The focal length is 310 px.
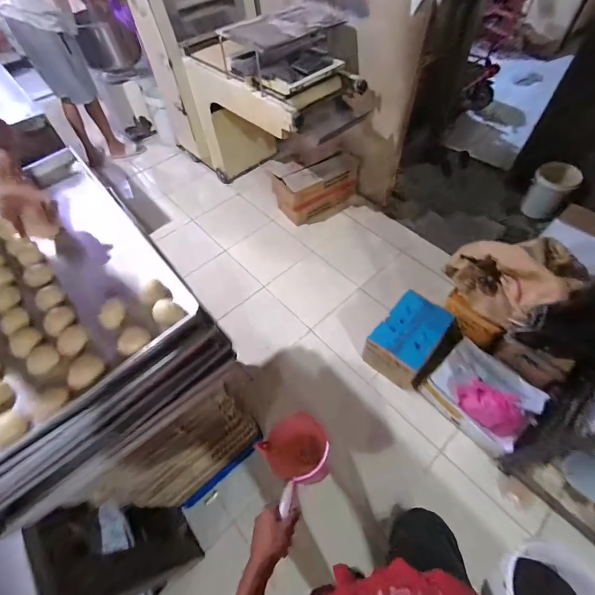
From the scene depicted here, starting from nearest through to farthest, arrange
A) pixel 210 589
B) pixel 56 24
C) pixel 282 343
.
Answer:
1. pixel 210 589
2. pixel 282 343
3. pixel 56 24

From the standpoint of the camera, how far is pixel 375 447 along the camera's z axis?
54.32 inches

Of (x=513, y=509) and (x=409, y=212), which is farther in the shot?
(x=409, y=212)

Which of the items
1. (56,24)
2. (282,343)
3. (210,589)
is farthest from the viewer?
(56,24)

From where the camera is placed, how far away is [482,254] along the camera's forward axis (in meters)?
1.210

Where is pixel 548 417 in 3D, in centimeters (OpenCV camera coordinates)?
(97.4, 46.7, 121.2)

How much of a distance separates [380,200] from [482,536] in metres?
1.749

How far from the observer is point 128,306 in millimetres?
576

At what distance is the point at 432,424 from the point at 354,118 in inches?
64.57

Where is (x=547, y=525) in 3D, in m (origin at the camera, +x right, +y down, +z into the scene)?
(0.934, 0.850, 1.167)

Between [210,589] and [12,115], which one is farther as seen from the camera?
[12,115]

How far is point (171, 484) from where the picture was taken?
1.048 metres

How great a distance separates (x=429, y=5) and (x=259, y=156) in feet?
4.462

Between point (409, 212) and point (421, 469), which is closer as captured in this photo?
point (421, 469)

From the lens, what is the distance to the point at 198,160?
2406 millimetres

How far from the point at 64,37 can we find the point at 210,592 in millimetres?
3088

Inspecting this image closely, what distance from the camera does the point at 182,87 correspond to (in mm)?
1977

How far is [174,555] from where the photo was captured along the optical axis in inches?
45.50

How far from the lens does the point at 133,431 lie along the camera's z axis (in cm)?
57.0

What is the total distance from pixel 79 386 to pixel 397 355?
1.191 metres

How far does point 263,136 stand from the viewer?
2.450 metres

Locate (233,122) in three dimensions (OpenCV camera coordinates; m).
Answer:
(-0.438, -1.204, 2.146)

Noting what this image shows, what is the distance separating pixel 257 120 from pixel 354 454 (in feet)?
5.883
